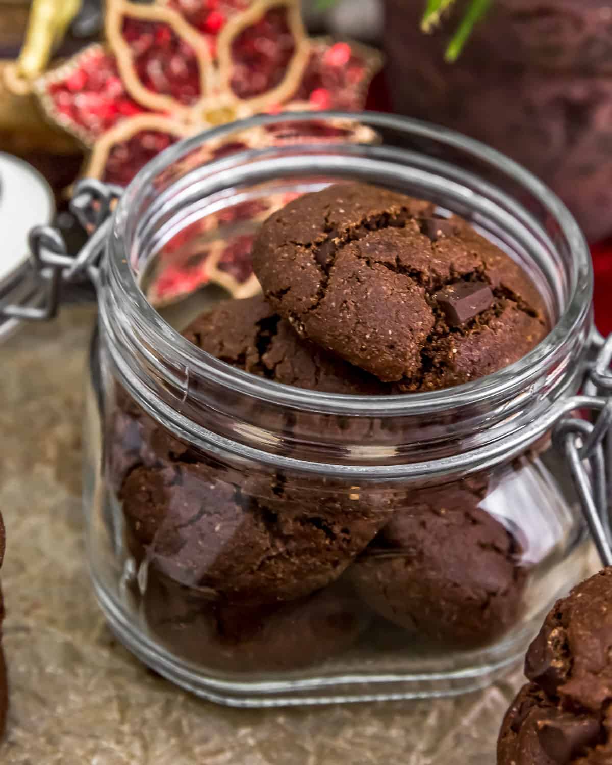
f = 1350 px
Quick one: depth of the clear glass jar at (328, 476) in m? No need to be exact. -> ~0.26 meters
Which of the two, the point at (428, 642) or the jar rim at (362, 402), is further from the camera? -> the point at (428, 642)
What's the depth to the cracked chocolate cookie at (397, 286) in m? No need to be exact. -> ~0.26 meters
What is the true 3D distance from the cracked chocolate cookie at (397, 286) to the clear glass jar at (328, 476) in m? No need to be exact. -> ~0.04 meters
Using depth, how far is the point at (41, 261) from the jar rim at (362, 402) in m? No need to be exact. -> ~0.11 meters
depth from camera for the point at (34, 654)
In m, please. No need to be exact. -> ~0.30 meters
